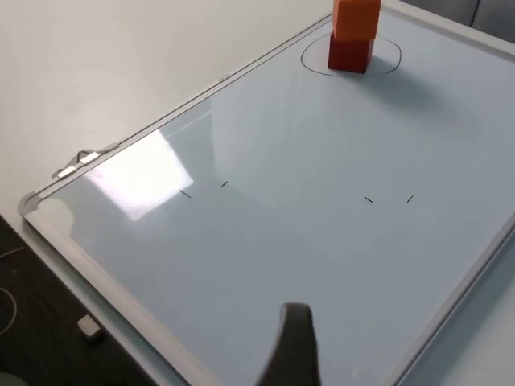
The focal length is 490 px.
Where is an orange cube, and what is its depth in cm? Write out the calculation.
Pixel: (356, 18)
Opposite edges: (332, 20), (377, 20)
Apparent size = 377 - 332 = 45 px
Actual size: about 5.2 cm
Distance = focal length * actual size / apparent size = 490 * 5.2 / 45 = 56.6 cm
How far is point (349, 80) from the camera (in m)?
0.64
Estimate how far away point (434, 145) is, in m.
0.55
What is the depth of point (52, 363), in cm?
116.2
